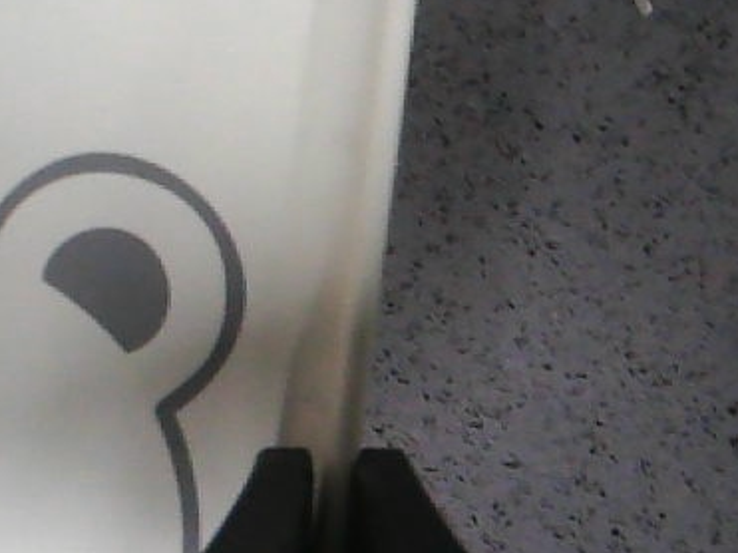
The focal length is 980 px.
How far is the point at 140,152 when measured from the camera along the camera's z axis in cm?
13.2

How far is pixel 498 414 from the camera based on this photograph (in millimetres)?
267

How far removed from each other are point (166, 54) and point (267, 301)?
0.04 meters

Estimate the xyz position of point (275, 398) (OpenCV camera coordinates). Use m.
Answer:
(-0.012, 0.016, 0.132)

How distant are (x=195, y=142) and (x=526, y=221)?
15.5 centimetres

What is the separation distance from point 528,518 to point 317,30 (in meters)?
0.17

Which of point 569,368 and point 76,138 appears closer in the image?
point 76,138

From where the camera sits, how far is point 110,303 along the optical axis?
131mm

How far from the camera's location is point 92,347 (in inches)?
5.15

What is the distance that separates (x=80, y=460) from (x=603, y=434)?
172 millimetres

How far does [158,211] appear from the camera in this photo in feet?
0.43

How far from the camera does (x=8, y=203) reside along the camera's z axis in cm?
13.1

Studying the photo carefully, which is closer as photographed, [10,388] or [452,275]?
[10,388]

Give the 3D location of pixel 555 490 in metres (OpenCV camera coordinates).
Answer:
(0.050, 0.057, 0.266)

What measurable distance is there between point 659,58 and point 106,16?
0.620 feet

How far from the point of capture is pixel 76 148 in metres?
0.13

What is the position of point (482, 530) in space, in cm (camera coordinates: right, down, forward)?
(3.0, 6.8, 26.4)

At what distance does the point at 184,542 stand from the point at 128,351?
2.7cm

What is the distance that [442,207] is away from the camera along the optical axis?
273mm

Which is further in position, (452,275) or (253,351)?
(452,275)

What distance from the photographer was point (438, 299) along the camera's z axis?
0.885ft
